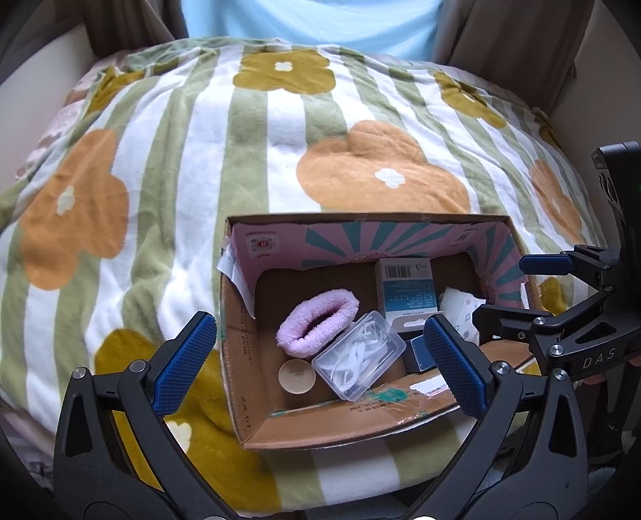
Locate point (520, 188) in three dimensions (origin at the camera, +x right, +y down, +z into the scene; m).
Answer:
(0.420, -0.146, 0.370)

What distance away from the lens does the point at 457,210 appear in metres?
0.332

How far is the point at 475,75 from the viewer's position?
0.630 meters

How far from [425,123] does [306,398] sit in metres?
0.530

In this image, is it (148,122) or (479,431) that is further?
(148,122)

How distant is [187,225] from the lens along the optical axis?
299 millimetres

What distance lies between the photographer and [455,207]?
1.093 feet

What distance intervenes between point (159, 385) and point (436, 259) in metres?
0.321

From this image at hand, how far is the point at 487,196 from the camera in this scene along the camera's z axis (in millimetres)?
355

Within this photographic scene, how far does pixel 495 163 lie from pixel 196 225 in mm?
573

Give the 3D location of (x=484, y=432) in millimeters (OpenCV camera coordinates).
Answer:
(45, 48, 43)

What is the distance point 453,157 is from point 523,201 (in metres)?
0.179

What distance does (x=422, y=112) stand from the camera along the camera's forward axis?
451 mm

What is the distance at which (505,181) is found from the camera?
376 millimetres

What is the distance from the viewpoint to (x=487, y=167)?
38.8cm

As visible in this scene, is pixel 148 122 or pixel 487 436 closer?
pixel 487 436
